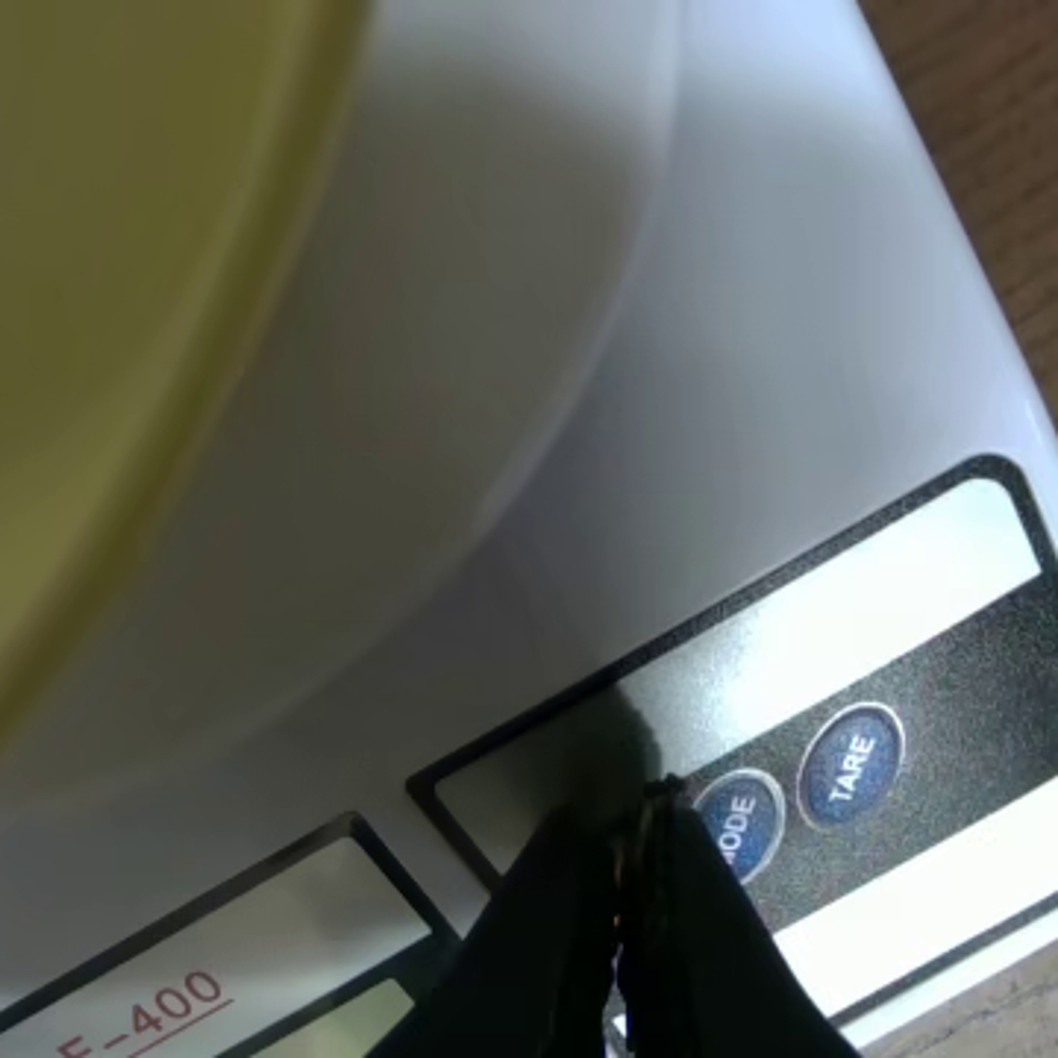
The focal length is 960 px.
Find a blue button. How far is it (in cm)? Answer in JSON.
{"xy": [850, 762], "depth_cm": 10.0}
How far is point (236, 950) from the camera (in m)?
0.10
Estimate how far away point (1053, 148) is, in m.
0.11
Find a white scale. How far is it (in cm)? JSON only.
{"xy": [786, 571], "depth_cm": 9.3}
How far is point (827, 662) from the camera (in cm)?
9.6
